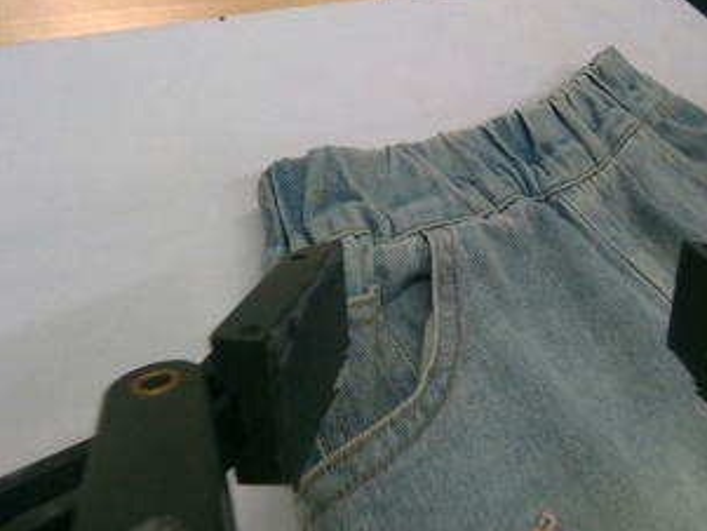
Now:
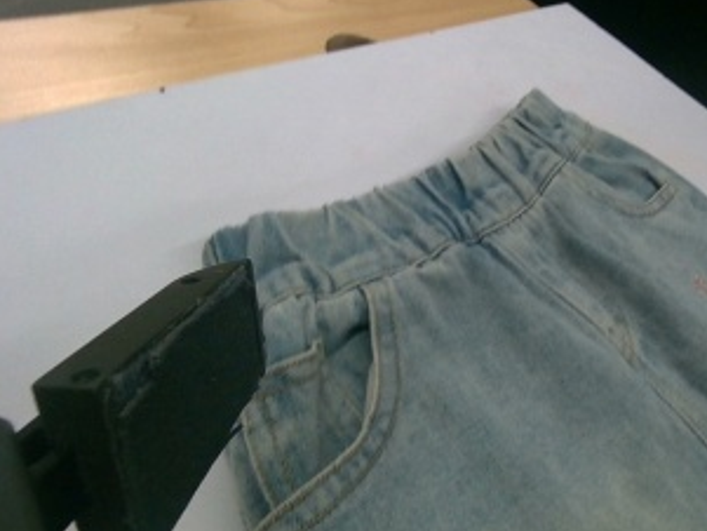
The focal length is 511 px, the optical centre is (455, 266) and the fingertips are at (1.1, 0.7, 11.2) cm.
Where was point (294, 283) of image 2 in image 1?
[353, 222]
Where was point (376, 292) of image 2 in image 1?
[440, 240]
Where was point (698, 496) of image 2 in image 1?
out of view
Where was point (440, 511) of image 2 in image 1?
[497, 478]
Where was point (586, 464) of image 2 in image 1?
[653, 444]
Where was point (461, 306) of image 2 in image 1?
[527, 264]
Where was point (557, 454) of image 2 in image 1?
[623, 431]
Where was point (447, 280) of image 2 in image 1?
[513, 235]
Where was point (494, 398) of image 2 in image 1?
[558, 364]
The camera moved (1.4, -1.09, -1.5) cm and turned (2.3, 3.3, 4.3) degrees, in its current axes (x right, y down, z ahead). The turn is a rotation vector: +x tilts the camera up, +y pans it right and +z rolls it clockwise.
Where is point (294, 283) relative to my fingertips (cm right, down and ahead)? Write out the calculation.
In image 1: (353, 222)
Lens distortion: small
Corrected for the turn = (353, 222) rotated by (-2.3, -3.3, -4.3) degrees = (320, 251)
Parallax in y = 251 - 283 = -32 px
Pixels from centre = 251 - 266 = -15 px
Depth = (focal length * move down - pixels from centre * move ahead) / parallax = (511 * (-1.09) - (-15) * (-1.5)) / (-32) = (-556.99 - 22.5) / (-32) = -579.49 / (-32) = 18.1 cm
Right of the camera = (x - centre x) * depth / focal length = (294 - 455) * 18.1 / 511 = -5.7 cm
Down from the camera = (y - centre y) * depth / focal length = (283 - 266) * 18.1 / 511 = 0.6 cm
Offset = (right, down, depth) - fingertips = (-5.7, 0.6, 18.1) - (1.1, 0.7, 11.2) = (-6.8, -0.1, 6.9) cm
Between the fingers? no
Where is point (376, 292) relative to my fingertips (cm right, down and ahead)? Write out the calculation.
In image 1: (440, 240)
Lens distortion: small
Corrected for the turn = (440, 240) rotated by (-2.3, -3.3, -4.3) degrees = (409, 263)
Parallax in x = 409 - 376 = 33 px
Pixels from centre = 409 - 455 = -46 px
Depth = (focal length * move right - pixels from centre * move ahead) / parallax = (511 * 1.4 - (-46) * (-1.5)) / 33 = (715.4 - 69) / 33 = 646.4 / 33 = 19.6 cm
Right of the camera = (x - centre x) * depth / focal length = (376 - 455) * 19.6 / 511 = -3.0 cm
Down from the camera = (y - centre y) * depth / focal length = (292 - 266) * 19.6 / 511 = 1.0 cm
Offset = (right, down, depth) - fingertips = (-3.0, 1.0, 19.6) - (1.1, 0.7, 11.2) = (-4.1, 0.3, 8.4) cm
Between the fingers? no
